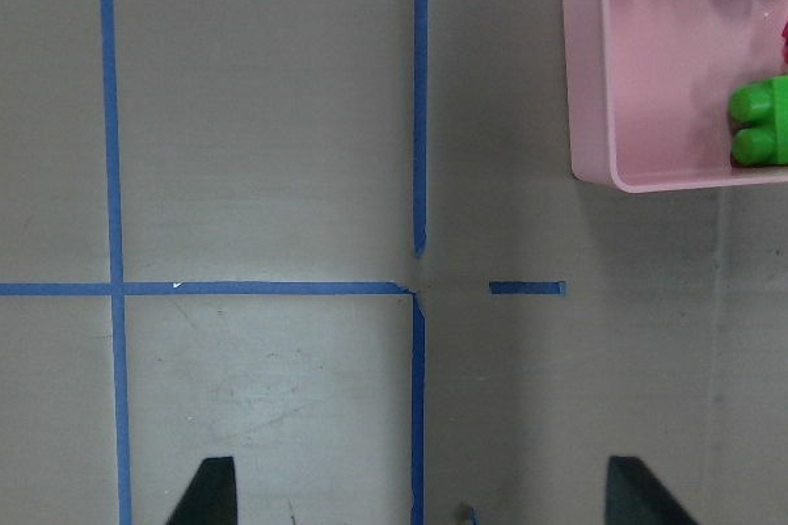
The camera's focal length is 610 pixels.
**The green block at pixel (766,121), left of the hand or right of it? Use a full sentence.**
To grasp the green block at pixel (766,121), the jaws have to slide right.

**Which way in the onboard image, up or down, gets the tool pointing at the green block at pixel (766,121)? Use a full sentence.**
In the camera picture, the jaws need to travel toward the green block at pixel (766,121) by going up.

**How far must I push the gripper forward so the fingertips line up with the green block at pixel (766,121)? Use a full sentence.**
In the gripper's forward direction, the gap from the tips to the green block at pixel (766,121) measures 11.9 inches.

